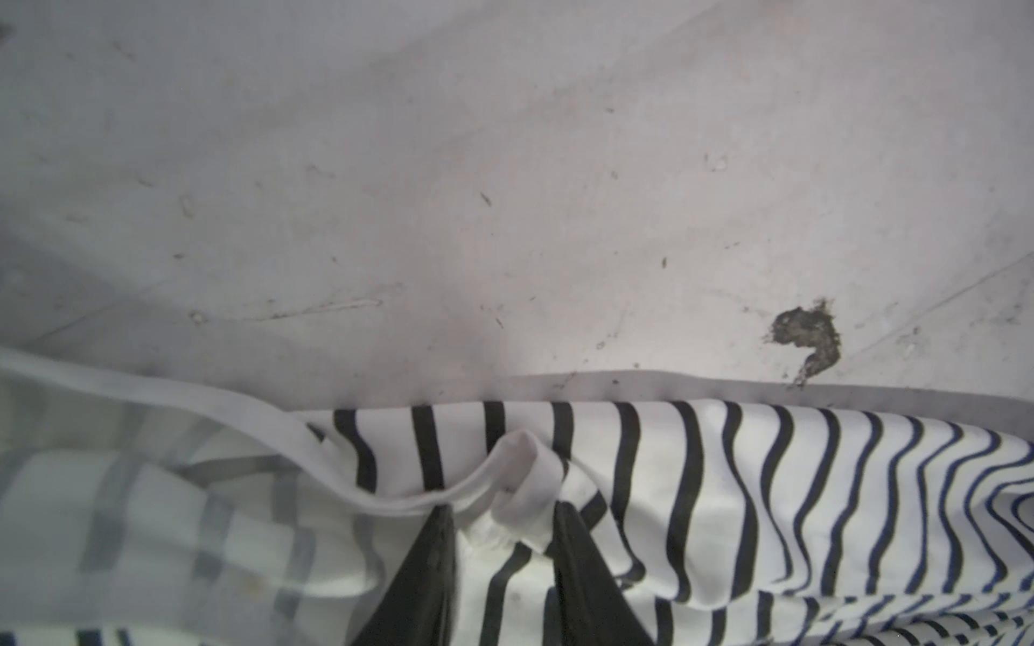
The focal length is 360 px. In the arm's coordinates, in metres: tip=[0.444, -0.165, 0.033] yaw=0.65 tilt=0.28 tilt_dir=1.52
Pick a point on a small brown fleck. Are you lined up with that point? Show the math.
Small brown fleck: at (664, 263)
Where the gripper would land: (505, 529)
Offset right in the picture ≈ 0.046 m
Offset up in the picture ≈ 0.062 m
Picture right, in the arm's axes = (cos(yaw), sin(yaw)) = (cos(0.65), sin(0.65)) = (0.796, 0.605)
Picture up, in the arm's axes = (-sin(yaw), cos(yaw)) = (-0.605, 0.796)
Move = offset right * picture right + offset up * picture up = 0.046 * (0.796, 0.605) + 0.062 * (-0.605, 0.796) = (-0.001, 0.077) m
Target = tip + move = (0.444, -0.165) + (-0.001, 0.077) = (0.443, -0.088) m
Length of the move = sqrt((-0.001)^2 + 0.077^2) = 0.077 m
Lined up (within 0.02 m)? 0.077 >= 0.02, so no
